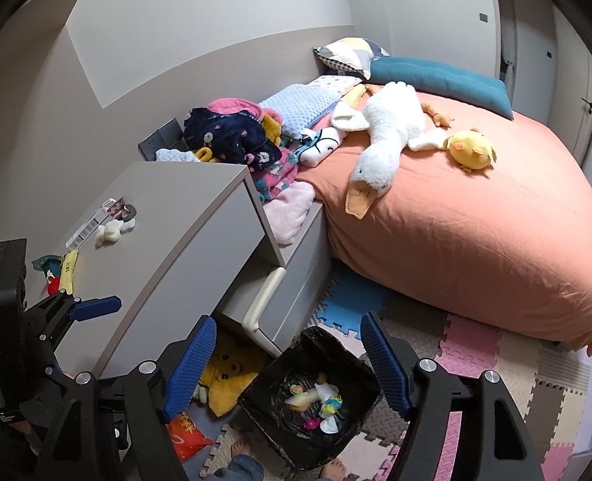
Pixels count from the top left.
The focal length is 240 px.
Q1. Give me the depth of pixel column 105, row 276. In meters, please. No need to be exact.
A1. roughly 0.31 meters

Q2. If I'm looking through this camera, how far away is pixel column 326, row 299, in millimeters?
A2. roughly 1026 millimeters

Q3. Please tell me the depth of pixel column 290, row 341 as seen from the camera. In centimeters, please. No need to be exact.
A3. roughly 86 centimeters

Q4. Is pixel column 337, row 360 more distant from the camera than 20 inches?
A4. yes

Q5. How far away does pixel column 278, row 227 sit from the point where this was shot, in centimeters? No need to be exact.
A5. roughly 68 centimeters

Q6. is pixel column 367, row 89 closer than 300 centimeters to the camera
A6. yes

